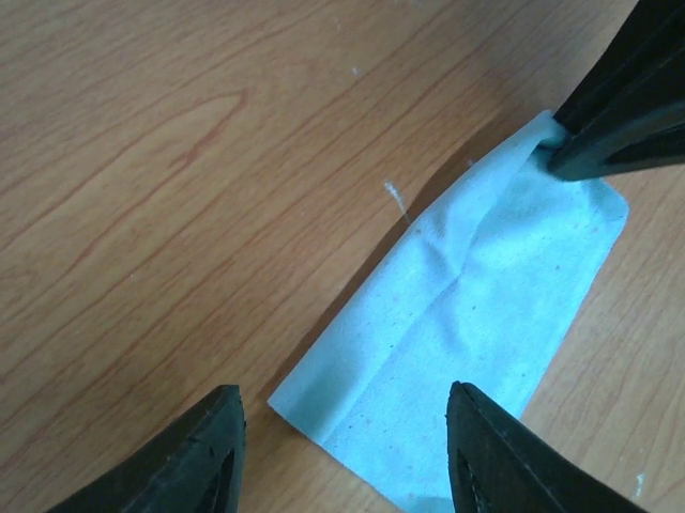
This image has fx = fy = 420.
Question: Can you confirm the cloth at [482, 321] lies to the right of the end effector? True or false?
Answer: true

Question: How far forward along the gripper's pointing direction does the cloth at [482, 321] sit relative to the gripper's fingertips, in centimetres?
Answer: approximately 5 cm

